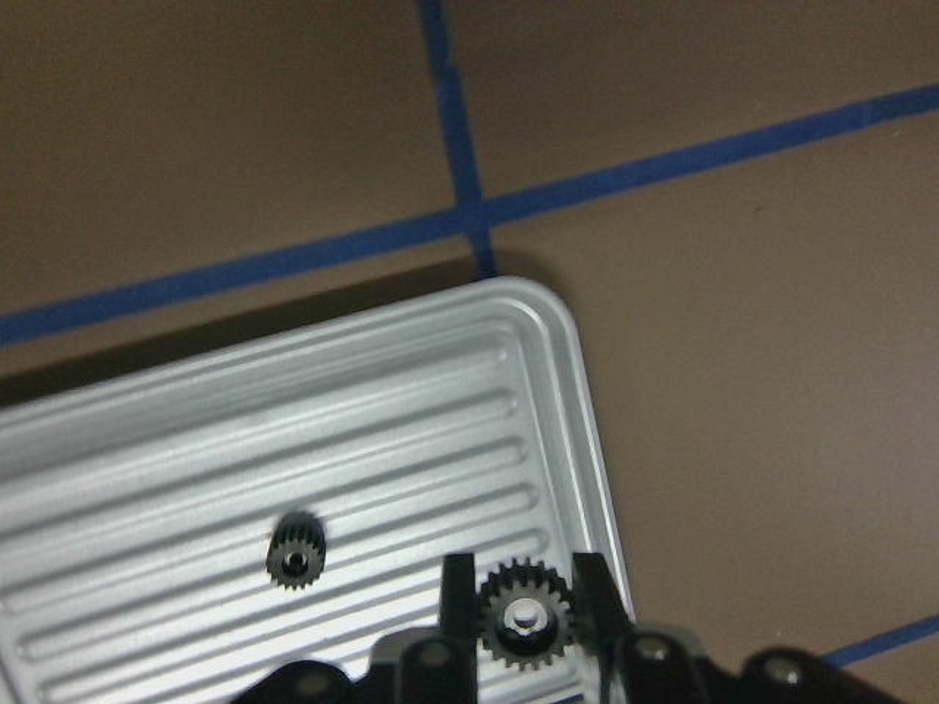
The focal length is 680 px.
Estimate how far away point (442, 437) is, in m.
0.266
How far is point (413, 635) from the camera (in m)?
0.118
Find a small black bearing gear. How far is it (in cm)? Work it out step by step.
Pixel: (298, 543)
Endpoints: (291, 587), (303, 511)
Apparent size = sqrt((303 - 291)^2 + (587 - 511)^2) = 77 px
Real size: about 2.8 cm
Depth = focal length * real size / apparent size = 680 * 2.8 / 77 = 24.7 cm
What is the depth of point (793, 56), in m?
0.259
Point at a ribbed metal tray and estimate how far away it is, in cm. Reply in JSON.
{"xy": [426, 421], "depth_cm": 26.4}
